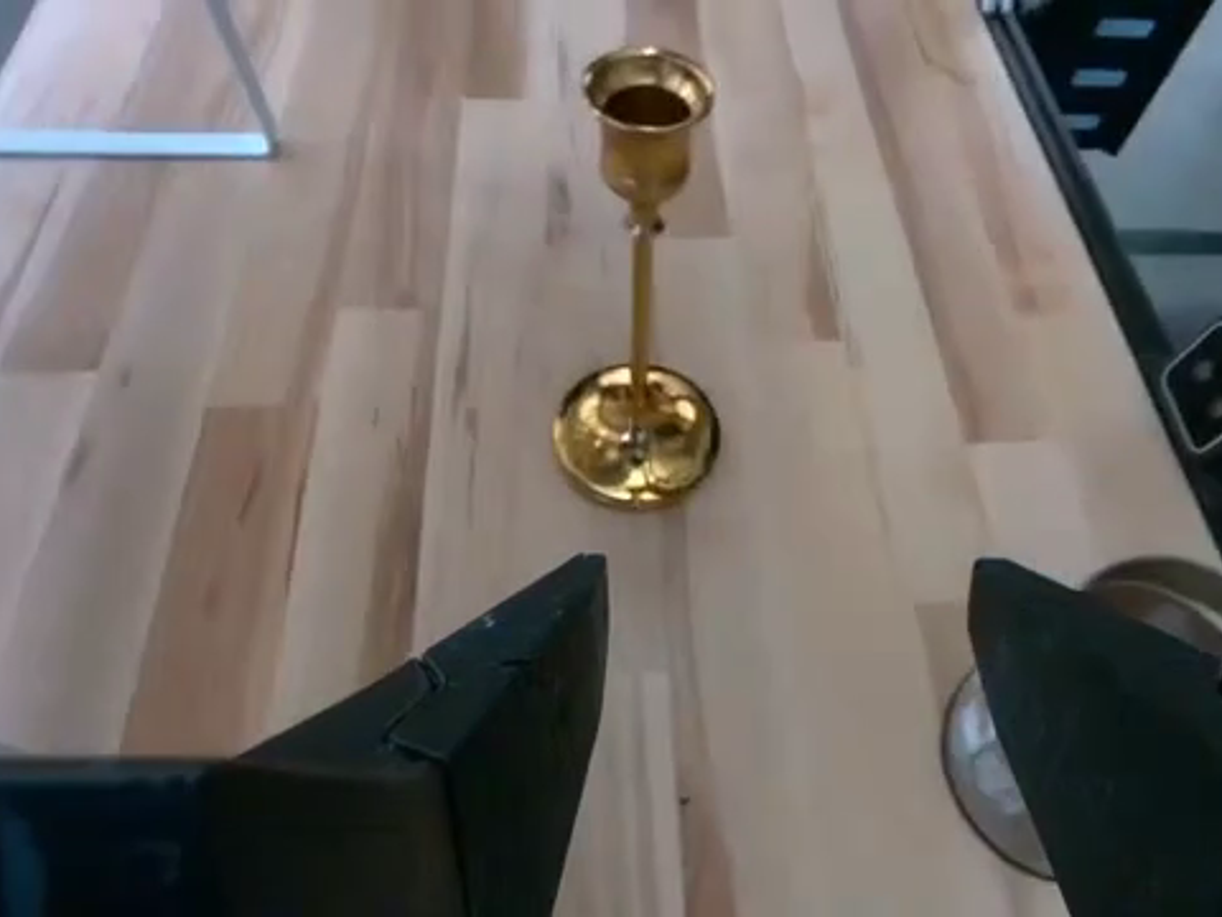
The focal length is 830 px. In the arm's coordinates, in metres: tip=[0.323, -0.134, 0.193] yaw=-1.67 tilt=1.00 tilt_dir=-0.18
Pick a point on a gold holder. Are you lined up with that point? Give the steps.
Gold holder: pixel (635, 429)
Where the gripper would land, going straight down: (676, 878)
Error right in the image ≈ -0.023 m
Error up in the image ≈ 0.153 m
Image right, in the arm's axes = (cos(yaw), sin(yaw)) = (cos(-1.67), sin(-1.67)) = (-0.099, -0.995)
Image up, in the arm's axes = (-sin(yaw), cos(yaw)) = (0.995, -0.099)
Move = error right * image right + error up * image up = -0.023 * (-0.099, -0.995) + 0.153 * (0.995, -0.099) = (0.155, 0.008) m
Goal = tip + move = (0.323, -0.134) + (0.155, 0.008) = (0.478, -0.126) m
Distance to move = sqrt(0.155^2 + 0.008^2) = 0.155 m
Lined up (within 0.02 m)? 0.155 >= 0.02, so no
